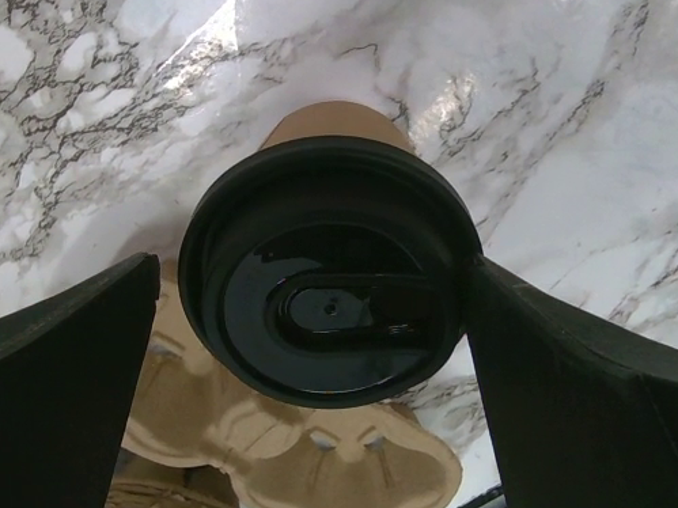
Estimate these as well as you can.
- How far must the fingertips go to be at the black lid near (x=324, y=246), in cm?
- 1.7 cm
